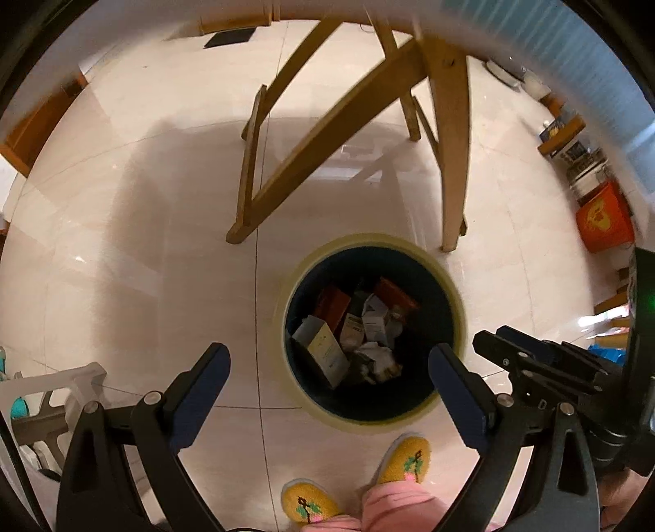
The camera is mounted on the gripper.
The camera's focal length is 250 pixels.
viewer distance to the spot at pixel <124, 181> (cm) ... 55
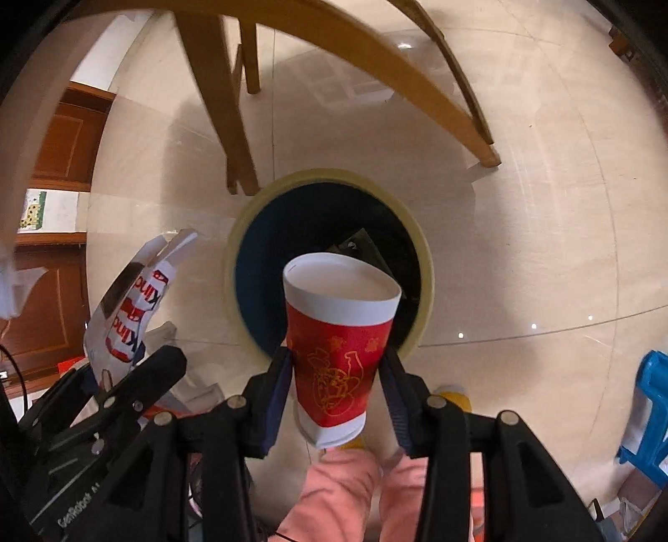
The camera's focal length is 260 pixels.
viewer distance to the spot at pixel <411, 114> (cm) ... 41
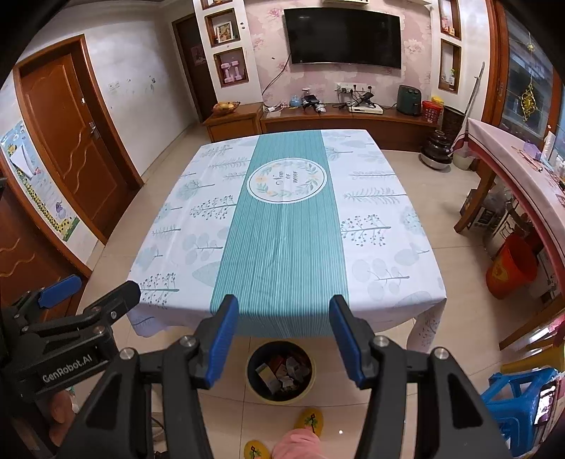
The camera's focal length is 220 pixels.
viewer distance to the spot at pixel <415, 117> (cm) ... 155
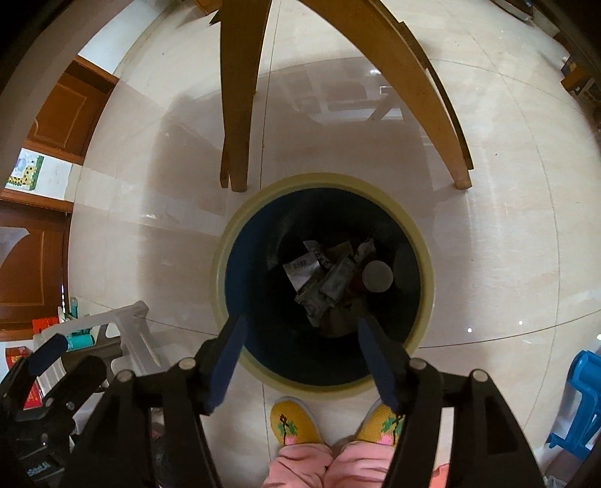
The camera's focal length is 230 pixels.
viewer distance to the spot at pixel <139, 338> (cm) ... 53
